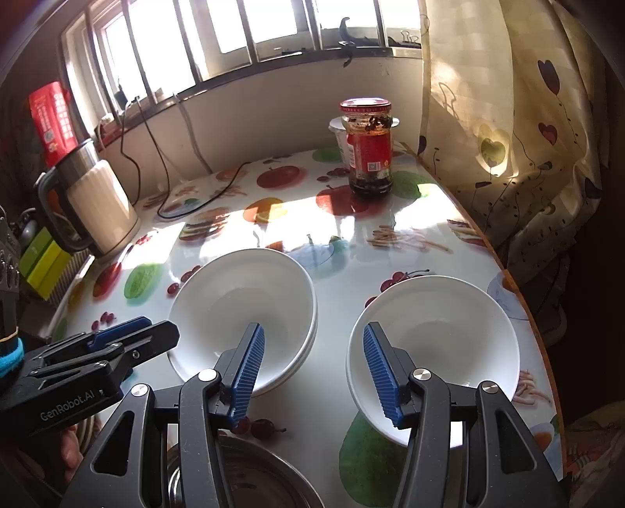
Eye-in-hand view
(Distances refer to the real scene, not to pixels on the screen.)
The spot at pixel (438, 104) lies at a distance from the spot at pixel (197, 234) of about 18.9 inches.
Between the spot at pixel (464, 332) and the spot at pixel (169, 292), the one more in the foreground is the spot at pixel (464, 332).
From the lens, the spot at pixel (280, 262) is about 6.6 inches away.
The z-distance from the camera to the spot at pixel (258, 313) is 7.1 inches.
The spot at pixel (438, 104) is at a depth of 12.7 inches.
The depth at the spot at pixel (448, 355) is 5.6 inches.
The spot at pixel (197, 234) lies at roughly 13.4 inches from the camera.
